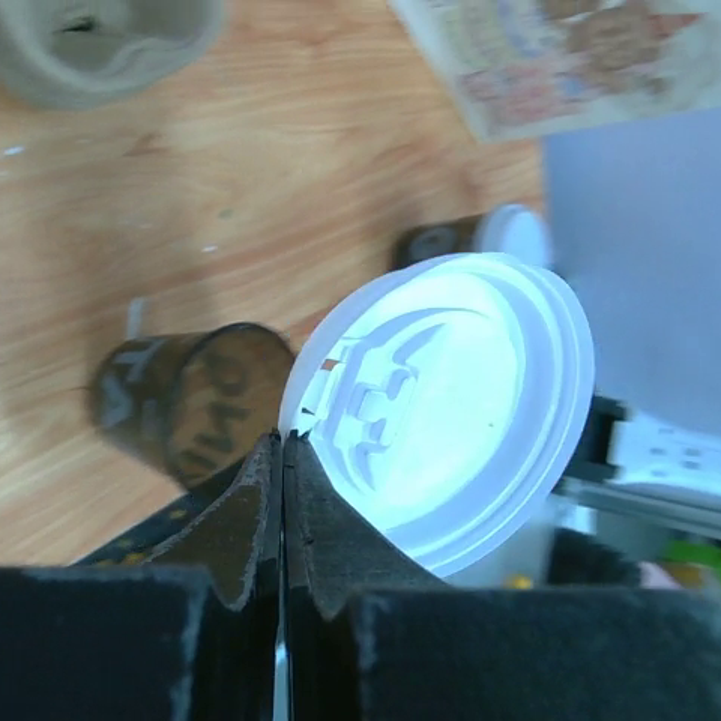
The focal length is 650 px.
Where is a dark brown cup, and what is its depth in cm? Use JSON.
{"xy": [187, 389], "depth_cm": 27.6}
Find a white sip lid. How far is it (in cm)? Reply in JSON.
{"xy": [439, 394], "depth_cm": 16.9}
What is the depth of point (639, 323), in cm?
76.2
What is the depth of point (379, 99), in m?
0.501
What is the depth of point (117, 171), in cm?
34.8
